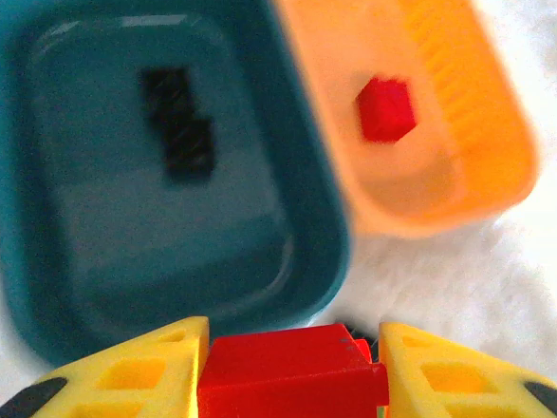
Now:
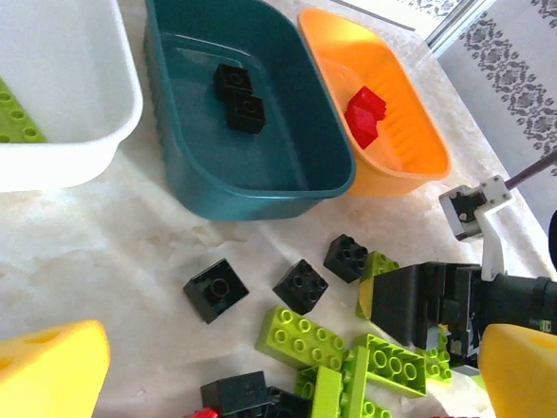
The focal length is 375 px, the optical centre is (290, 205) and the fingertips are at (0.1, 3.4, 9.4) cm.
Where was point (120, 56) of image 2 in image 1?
out of view
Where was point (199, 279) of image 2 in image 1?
out of view
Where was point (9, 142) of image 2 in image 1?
out of view
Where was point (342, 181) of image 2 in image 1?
[326, 286]
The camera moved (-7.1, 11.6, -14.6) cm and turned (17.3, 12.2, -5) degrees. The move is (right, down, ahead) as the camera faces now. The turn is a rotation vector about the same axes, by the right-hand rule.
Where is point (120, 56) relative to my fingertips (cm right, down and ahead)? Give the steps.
Match in image 1: out of view, so can't triangulate
Estimated depth ~ 26.5 cm
Right of the camera ~ -12.2 cm
Down from the camera ~ -10.7 cm
From the fingertips = (right, down, depth) - fingertips = (-12.2, -10.7, 26.5) - (0.1, 3.4, 9.4) = (-12.3, -14.1, 17.1) cm
Is that point where the fingertips would close? no
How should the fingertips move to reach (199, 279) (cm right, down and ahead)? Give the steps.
Match in image 1: out of view, so can't triangulate
Estimated depth ~ 25.4 cm
Right of the camera = (x - centre x) * depth / focal length = (199 - 290) * 25.4 / 375 = -6.2 cm
Down from the camera = (y - centre y) * depth / focal length = (279 - 205) * 25.4 / 375 = 5.0 cm
From the fingertips = (right, down, depth) - fingertips = (-6.2, 5.0, 25.4) - (0.1, 3.4, 9.4) = (-6.3, 1.6, 16.0) cm
Is that point where the fingertips would close? no
